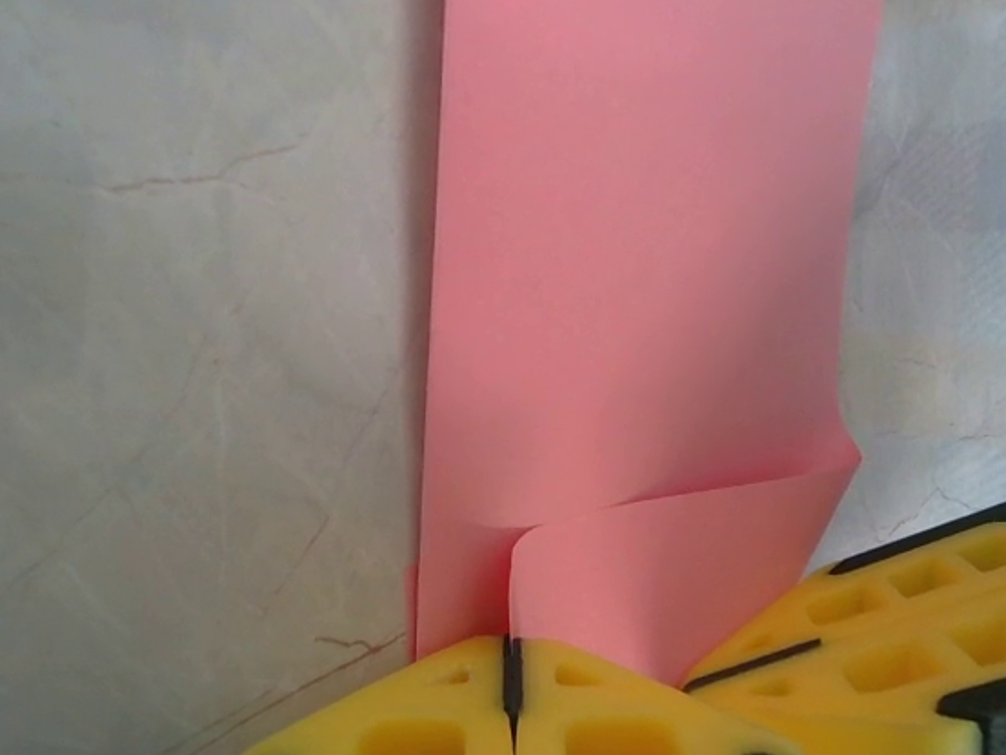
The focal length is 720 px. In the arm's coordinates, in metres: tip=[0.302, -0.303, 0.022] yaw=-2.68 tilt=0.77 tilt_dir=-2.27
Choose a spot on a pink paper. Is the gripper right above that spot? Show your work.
Pink paper: pixel (653, 130)
Going straight down, the gripper lands at: (495, 668)
Gap right in the picture ≈ 0.025 m
Gap up in the picture ≈ 0.070 m
Picture right, in the arm's axes = (cos(yaw), sin(yaw)) = (cos(-2.68), sin(-2.68)) = (-0.895, -0.445)
Picture up, in the arm's axes = (-sin(yaw), cos(yaw)) = (0.445, -0.895)
Move = gap right × picture right + gap up × picture up = 0.025 × (-0.895, -0.445) + 0.070 × (0.445, -0.895) = (0.009, -0.074) m
Goal = tip + move = (0.302, -0.303) + (0.009, -0.074) = (0.311, -0.377) m
Length of the move = √(0.009² + (-0.074)²) = 0.075 m
Lined up (within 0.02 m)? 0.075 ≥ 0.02, so no
